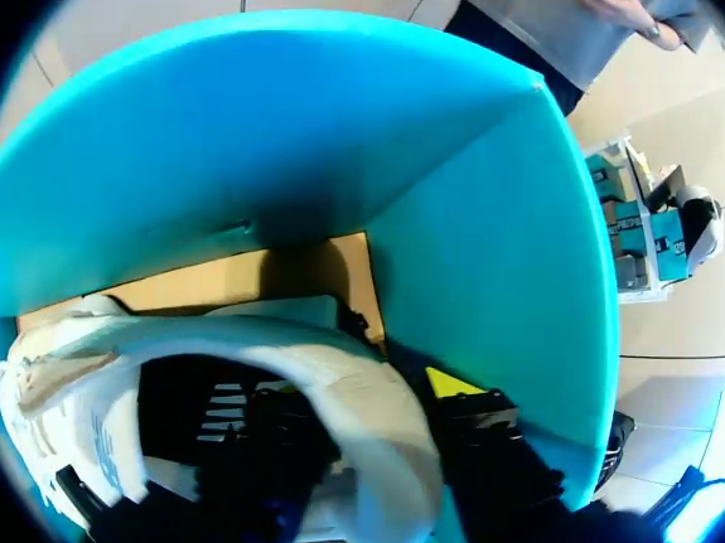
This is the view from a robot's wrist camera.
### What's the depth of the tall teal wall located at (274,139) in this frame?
approx. 5.0 centimetres

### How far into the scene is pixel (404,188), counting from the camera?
approx. 9.9 centimetres

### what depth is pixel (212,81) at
approx. 2.8 centimetres

